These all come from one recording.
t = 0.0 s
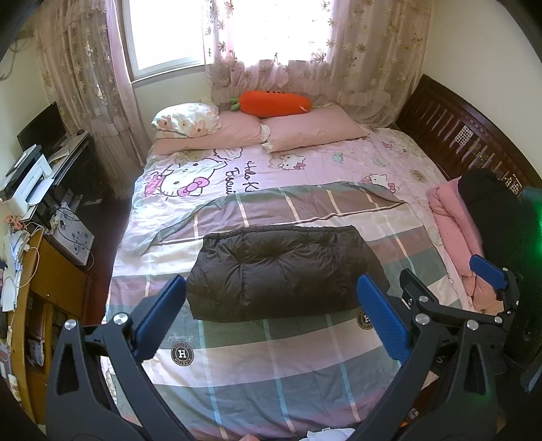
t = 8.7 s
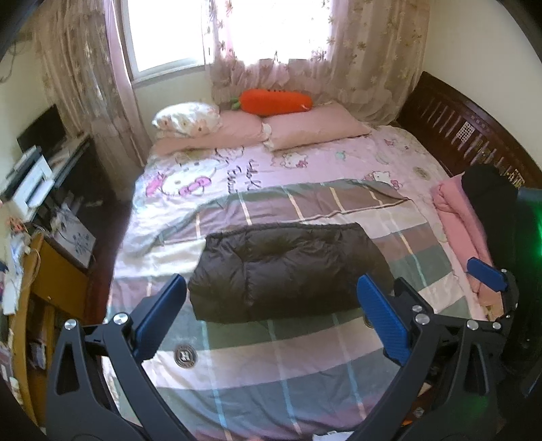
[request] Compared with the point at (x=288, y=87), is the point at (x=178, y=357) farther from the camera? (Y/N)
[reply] N
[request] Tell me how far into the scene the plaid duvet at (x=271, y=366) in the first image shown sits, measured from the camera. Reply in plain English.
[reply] The plaid duvet at (x=271, y=366) in the first image shown is at a depth of 0.519 metres.
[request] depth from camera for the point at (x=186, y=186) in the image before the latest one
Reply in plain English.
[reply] The picture puts the point at (x=186, y=186) in the image before the latest one at a depth of 0.958 metres.
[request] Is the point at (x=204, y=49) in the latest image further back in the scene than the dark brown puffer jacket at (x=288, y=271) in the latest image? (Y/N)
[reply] Y
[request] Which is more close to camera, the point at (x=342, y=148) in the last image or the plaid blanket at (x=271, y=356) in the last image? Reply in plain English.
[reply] Between the plaid blanket at (x=271, y=356) in the last image and the point at (x=342, y=148) in the last image, the nearer to the camera turns out to be the plaid blanket at (x=271, y=356) in the last image.
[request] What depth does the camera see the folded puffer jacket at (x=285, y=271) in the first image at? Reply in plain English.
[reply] In camera coordinates, the folded puffer jacket at (x=285, y=271) in the first image has a depth of 0.570 metres.
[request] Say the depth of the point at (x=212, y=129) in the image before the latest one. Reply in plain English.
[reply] The distance between the camera and the point at (x=212, y=129) in the image before the latest one comes out to 1.106 metres.
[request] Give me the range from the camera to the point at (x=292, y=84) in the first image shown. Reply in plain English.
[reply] Judging by eye, the point at (x=292, y=84) in the first image shown is 1.240 metres from the camera.
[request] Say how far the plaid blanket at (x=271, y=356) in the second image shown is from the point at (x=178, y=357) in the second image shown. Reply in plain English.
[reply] The Euclidean distance from the plaid blanket at (x=271, y=356) in the second image shown to the point at (x=178, y=357) in the second image shown measures 0.298 metres.
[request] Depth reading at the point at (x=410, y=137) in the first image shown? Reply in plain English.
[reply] The point at (x=410, y=137) in the first image shown is at a depth of 1.364 metres.
